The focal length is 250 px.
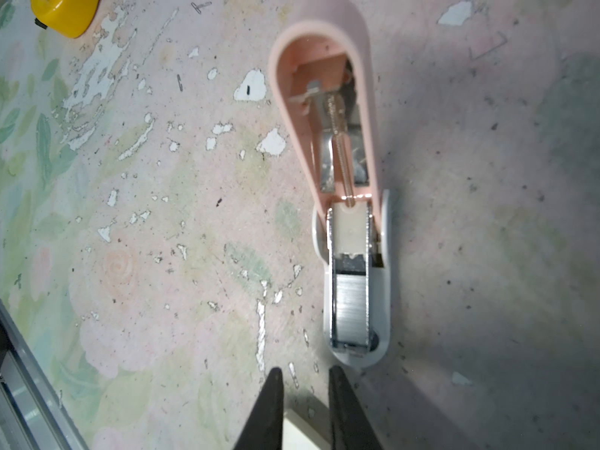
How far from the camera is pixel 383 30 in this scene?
0.119m

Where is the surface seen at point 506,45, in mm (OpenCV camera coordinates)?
(80, -65, 100)

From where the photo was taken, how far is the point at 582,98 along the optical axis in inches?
3.51

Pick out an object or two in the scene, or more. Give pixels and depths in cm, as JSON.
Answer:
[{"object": "yellow tape measure", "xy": [65, 15], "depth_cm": 20.7}, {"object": "pink-and-white stapler", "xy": [356, 242], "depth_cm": 9.5}]

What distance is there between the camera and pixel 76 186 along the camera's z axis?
7.99 inches

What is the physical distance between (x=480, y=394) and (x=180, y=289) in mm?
152

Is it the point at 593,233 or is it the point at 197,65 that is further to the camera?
the point at 197,65

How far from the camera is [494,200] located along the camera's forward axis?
0.096m

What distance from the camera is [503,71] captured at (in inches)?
3.90

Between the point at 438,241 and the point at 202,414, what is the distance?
0.147m

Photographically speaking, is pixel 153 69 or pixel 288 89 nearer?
pixel 288 89

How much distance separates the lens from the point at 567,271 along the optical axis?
3.35 inches

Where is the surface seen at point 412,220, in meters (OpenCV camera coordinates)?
(0.047, -0.002, 0.106)

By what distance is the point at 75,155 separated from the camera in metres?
0.207

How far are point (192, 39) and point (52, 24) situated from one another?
0.142 meters

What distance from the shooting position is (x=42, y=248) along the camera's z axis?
21.4cm

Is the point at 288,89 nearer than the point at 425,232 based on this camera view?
Yes

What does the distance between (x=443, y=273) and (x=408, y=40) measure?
0.096 meters
